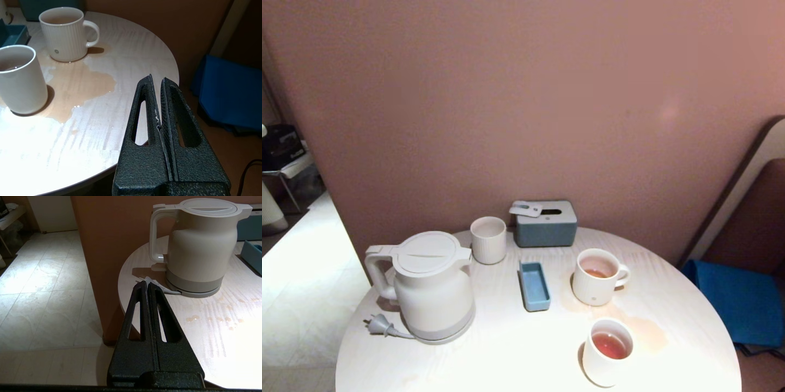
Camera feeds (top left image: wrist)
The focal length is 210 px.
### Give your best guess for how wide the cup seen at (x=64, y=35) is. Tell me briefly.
It measures about 11.4 cm.

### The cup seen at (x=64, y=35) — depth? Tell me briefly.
Looks like 42.4 cm.

